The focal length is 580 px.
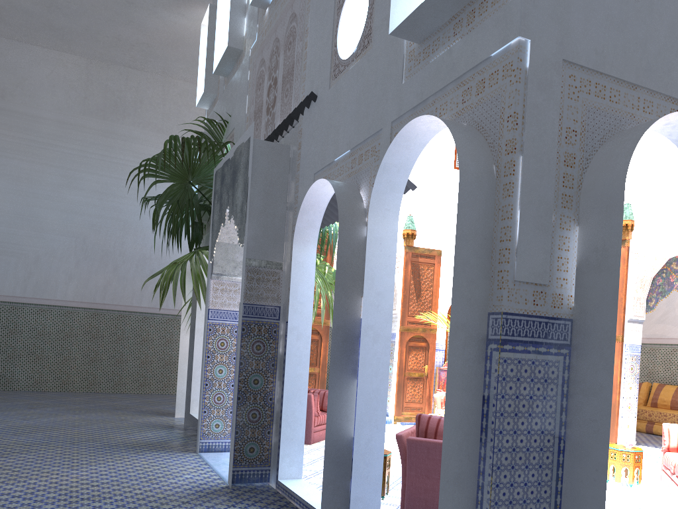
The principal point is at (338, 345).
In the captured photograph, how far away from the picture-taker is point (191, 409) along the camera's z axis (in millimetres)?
6036

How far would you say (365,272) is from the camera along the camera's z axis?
8.11 feet

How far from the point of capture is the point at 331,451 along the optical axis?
2.77 metres

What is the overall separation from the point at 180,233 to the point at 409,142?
3981 mm

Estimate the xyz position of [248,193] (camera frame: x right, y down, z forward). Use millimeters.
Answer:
(-592, -997, 3798)

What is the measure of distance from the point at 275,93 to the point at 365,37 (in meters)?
1.57

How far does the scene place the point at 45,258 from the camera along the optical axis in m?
8.84

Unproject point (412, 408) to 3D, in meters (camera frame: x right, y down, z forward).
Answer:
(1.04, 0.88, 8.23)

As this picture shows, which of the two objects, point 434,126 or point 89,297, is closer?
point 434,126

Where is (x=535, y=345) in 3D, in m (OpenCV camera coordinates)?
(0.65, 0.00, 1.93)

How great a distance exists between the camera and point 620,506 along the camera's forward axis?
4332 mm

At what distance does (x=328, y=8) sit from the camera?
3438 millimetres

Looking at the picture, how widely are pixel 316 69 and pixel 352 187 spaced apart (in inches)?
43.9

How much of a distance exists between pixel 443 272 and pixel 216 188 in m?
4.55

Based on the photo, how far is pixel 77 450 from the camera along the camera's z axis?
4.66 meters

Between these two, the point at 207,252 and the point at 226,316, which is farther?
the point at 207,252

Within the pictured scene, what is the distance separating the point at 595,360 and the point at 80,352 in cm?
867

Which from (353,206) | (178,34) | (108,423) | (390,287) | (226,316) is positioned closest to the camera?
(390,287)

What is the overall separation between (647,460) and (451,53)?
574cm

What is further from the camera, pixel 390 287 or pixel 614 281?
pixel 390 287

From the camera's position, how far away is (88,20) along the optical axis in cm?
791

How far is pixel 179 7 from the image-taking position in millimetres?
7458

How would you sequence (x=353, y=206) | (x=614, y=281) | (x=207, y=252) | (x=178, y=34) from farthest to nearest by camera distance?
(x=178, y=34), (x=207, y=252), (x=353, y=206), (x=614, y=281)
